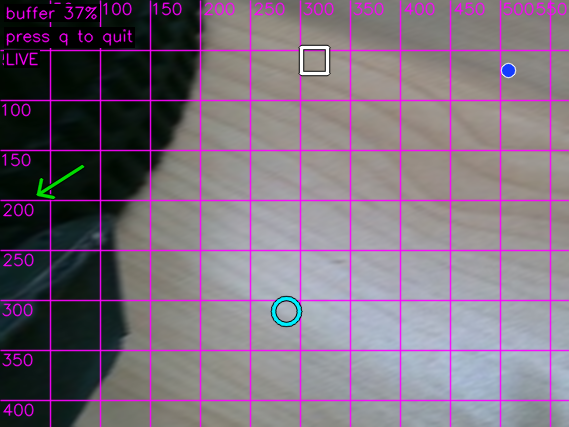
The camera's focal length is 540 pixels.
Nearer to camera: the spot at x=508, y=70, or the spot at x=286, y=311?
The spot at x=286, y=311.
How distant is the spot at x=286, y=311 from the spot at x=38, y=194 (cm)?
6.4 cm.
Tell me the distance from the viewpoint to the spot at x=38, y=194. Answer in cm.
12.9 cm.
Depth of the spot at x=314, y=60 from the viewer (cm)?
18.0 cm.
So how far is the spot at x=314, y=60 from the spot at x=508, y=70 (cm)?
6.3 cm.
